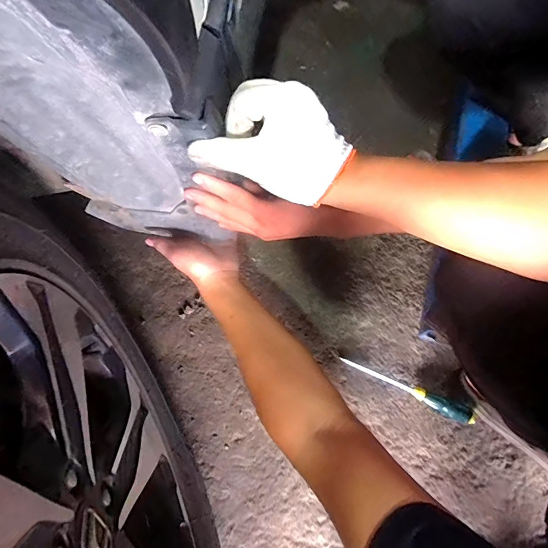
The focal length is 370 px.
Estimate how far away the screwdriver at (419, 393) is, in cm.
66.4
